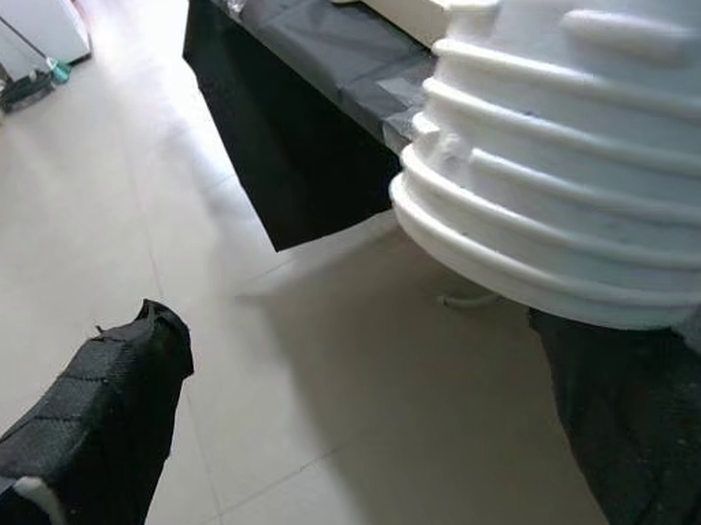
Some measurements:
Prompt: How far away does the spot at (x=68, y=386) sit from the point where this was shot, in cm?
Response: around 7.1 centimeters

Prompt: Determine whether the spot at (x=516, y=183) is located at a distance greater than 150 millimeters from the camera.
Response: nope

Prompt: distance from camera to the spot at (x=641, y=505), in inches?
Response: around 2.8 inches

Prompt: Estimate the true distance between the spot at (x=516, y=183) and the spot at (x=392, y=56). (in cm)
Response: around 36.6 centimeters

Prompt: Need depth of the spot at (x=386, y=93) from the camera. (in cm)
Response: around 36.9 centimeters

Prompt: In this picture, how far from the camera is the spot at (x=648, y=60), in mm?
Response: around 61 millimeters

